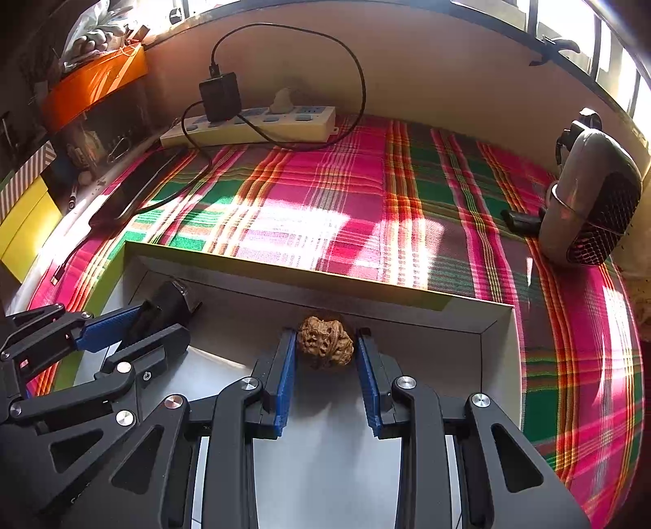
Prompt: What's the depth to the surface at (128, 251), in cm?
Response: 13.8 centimetres

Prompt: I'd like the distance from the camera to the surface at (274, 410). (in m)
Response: 0.071 metres

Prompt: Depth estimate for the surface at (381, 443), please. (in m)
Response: 0.099 metres

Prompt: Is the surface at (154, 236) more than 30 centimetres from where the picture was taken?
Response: no

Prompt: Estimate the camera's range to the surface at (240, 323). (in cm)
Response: 13.6 centimetres

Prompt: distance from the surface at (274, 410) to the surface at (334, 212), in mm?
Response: 154 millimetres

